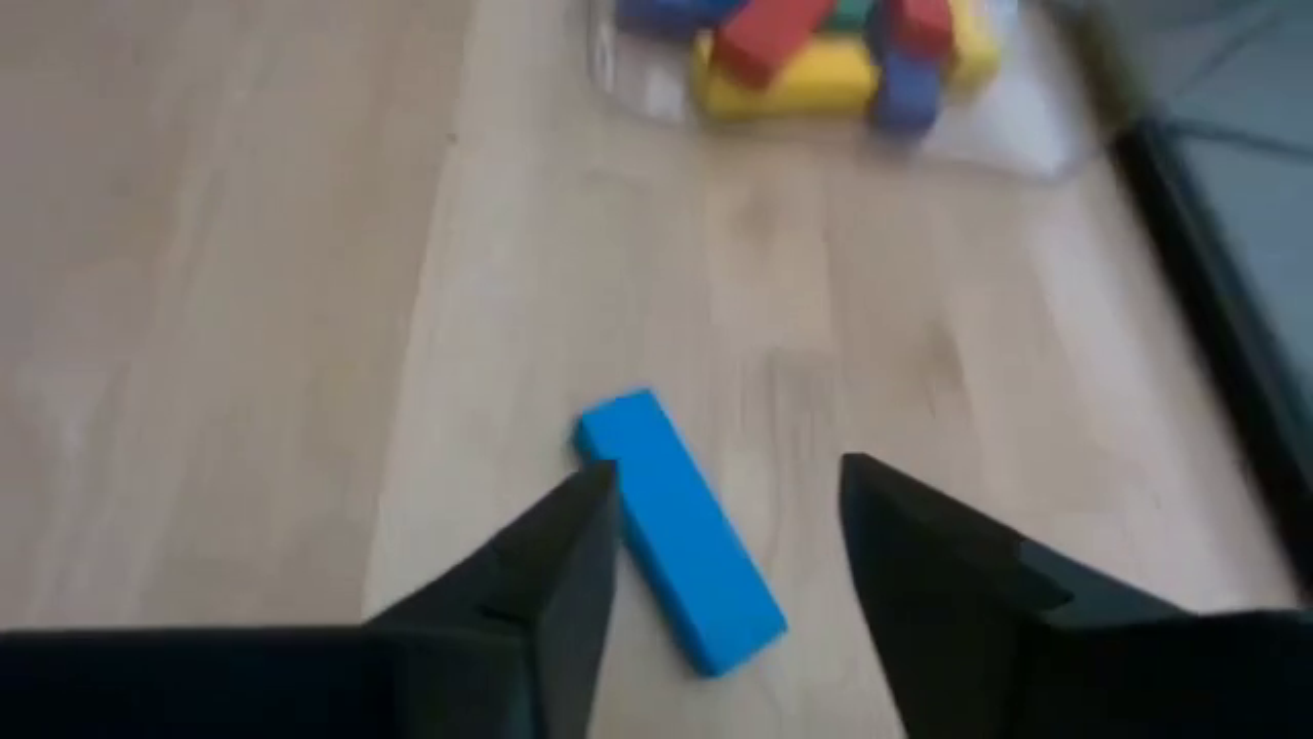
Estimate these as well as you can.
How wide is the flat light-blue wooden bar from the gripper's point of view (centimetres)? Reply in plain English.
It's about 2.6 cm across.

What's the depth to the flat light-blue wooden bar (centimetres)? Reply in plain English.
About 17.5 cm from the camera.

What's the end-to-end length of the flat light-blue wooden bar (centimetres)? Reply in plain English.
It comes to about 7.7 cm.

